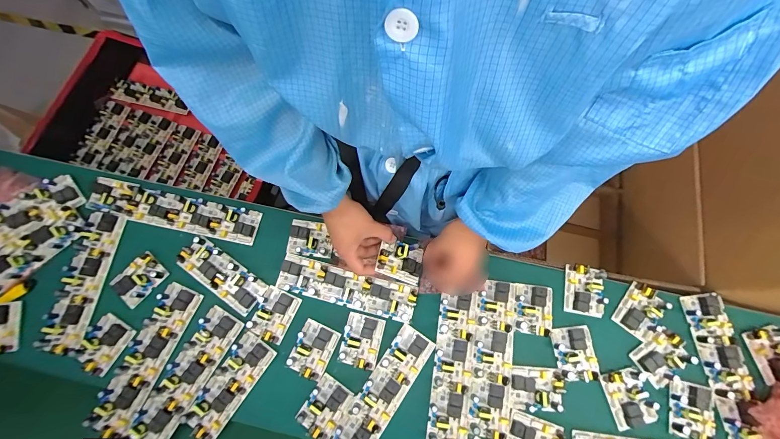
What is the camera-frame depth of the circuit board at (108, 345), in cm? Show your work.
Edge pixels: (121, 320), (83, 371)
Physical size parallel to the image plane ≈ 10.5 cm
Size in pixels = sqrt((121 - 83)^2 + (371 - 320)^2) = 64 px
Focal length ≈ 340 px
Distance = focal length * physical size / size in pixels = 340 * 10.5 / 64 = 55.8 cm
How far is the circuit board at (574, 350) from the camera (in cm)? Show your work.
Edge pixels: (572, 326), (586, 382)
Physical size parallel to the image plane ≈ 9.3 cm
Size in pixels = sqrt((586 - 572)^2 + (382 - 326)^2) = 58 px
Distance = focal length * physical size / size in pixels = 340 * 9.3 / 58 = 54.5 cm
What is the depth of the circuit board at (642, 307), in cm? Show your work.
Edge pixels: (620, 300), (666, 329)
Physical size parallel to the image plane ≈ 9.0 cm
Size in pixels = sqrt((666 - 620)^2 + (329 - 300)^2) = 54 px
Distance = focal length * physical size / size in pixels = 340 * 9.0 / 54 = 56.7 cm
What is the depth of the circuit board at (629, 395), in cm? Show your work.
Edge pixels: (621, 369), (642, 426)
Physical size parallel to the image plane ≈ 9.4 cm
Size in pixels = sqrt((642 - 621)^2 + (426 - 369)^2) = 61 px
Distance = focal length * physical size / size in pixels = 340 * 9.4 / 61 = 52.4 cm
